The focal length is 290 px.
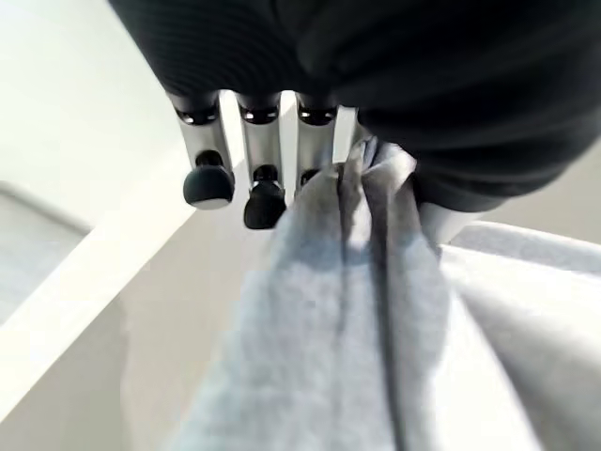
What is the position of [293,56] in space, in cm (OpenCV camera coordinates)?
(-0.3, -4.2, 6.6)

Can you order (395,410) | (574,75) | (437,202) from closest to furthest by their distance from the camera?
(574,75) → (395,410) → (437,202)

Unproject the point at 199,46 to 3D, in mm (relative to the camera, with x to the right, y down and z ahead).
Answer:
(-22, -41, 62)

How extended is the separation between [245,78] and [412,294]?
0.073 m

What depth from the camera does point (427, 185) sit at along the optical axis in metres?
0.096

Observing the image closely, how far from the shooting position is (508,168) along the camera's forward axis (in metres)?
0.067

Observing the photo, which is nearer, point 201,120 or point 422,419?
point 422,419

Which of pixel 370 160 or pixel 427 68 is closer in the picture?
pixel 427 68

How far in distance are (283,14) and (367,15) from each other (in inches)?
0.61

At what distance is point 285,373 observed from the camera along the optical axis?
71 mm

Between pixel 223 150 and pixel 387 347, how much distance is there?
0.099 m

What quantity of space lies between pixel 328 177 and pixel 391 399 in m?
0.077

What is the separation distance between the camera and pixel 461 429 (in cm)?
9.5

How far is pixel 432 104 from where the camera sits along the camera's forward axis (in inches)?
2.46

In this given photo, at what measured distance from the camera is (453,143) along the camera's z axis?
63 millimetres

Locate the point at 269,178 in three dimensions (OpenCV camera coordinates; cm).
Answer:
(-1.8, -3.1, 14.4)

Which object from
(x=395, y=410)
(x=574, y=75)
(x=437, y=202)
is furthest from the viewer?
(x=437, y=202)

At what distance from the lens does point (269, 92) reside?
3.19 inches

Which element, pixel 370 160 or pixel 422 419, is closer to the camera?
pixel 422 419

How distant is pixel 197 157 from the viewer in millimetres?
119

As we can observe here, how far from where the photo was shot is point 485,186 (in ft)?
0.272

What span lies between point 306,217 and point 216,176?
44 mm

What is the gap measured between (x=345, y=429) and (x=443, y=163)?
69 mm
